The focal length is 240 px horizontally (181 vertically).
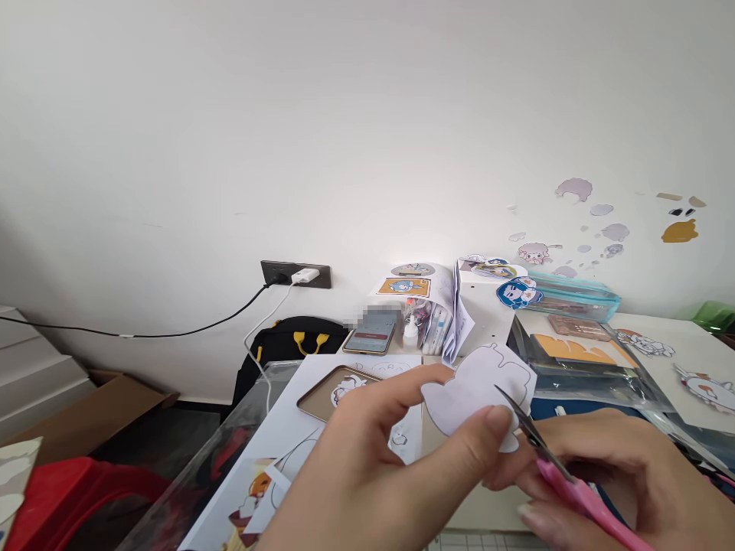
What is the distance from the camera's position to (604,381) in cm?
29.7

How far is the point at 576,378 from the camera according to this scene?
30.8cm

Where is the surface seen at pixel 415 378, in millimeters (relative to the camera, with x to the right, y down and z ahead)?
(22, 63, 110)

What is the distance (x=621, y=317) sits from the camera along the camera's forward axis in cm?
45.6

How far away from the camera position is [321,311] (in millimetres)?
744

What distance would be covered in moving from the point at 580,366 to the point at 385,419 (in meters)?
0.405

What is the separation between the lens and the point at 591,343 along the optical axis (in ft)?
1.165

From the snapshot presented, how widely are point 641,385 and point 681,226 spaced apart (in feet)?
1.432

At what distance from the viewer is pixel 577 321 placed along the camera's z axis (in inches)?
15.87

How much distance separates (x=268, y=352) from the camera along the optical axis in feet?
2.435

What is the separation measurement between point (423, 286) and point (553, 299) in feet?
0.941

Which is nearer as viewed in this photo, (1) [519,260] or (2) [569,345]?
(2) [569,345]

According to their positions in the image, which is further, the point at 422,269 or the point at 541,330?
the point at 422,269

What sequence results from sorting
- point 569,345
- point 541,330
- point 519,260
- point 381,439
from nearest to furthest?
point 381,439
point 569,345
point 541,330
point 519,260

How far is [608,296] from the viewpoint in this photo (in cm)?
41.0

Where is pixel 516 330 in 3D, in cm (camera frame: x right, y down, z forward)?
(28.9, 14.4, 42.6)

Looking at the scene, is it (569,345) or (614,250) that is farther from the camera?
(614,250)

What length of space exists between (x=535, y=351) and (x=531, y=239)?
308 mm

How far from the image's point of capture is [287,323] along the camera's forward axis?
77.6 cm

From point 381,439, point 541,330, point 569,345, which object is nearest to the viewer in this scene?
point 381,439

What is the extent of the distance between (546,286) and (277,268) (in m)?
0.652

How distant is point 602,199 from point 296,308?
82.2 centimetres

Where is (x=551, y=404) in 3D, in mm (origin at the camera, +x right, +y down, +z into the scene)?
(274, 262, 319)
